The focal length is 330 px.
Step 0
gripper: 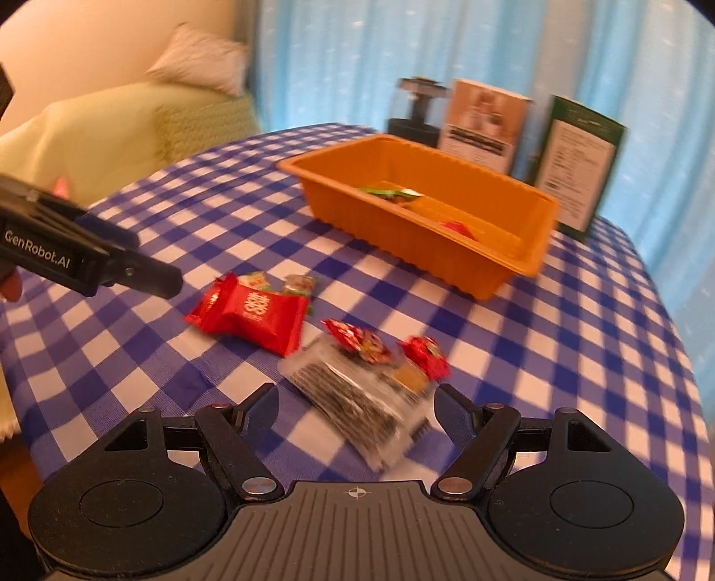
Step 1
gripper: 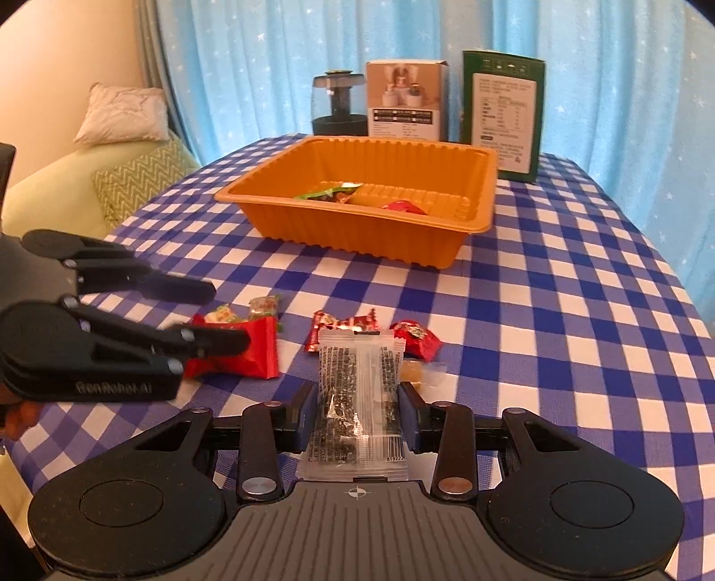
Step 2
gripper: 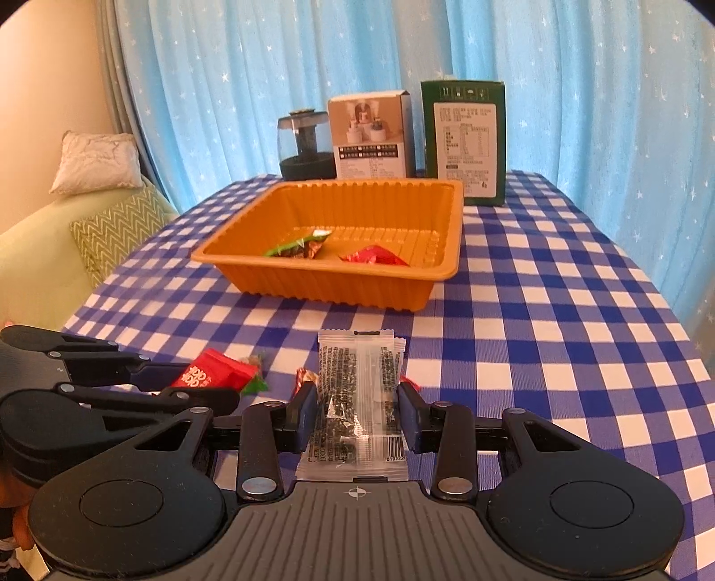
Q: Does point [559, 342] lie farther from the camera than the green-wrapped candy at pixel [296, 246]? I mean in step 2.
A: Nope.
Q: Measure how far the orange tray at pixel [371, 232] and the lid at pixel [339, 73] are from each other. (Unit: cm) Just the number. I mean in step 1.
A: 47.5
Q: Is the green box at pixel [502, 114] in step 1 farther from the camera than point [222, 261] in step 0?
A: Yep.
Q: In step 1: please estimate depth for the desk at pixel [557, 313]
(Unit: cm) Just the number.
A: 24.2
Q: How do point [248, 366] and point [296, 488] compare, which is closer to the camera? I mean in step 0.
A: point [296, 488]
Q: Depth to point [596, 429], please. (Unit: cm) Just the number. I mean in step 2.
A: 18.2
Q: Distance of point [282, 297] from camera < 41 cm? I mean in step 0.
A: Yep.
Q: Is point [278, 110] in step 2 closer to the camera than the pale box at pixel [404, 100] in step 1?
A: Nope.
